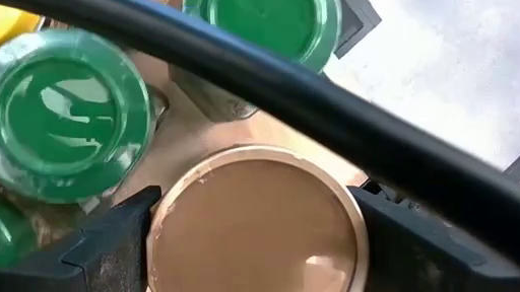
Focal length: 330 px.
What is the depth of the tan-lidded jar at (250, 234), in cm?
8.6
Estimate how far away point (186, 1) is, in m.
0.086
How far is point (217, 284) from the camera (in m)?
0.085
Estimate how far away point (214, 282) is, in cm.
8.5
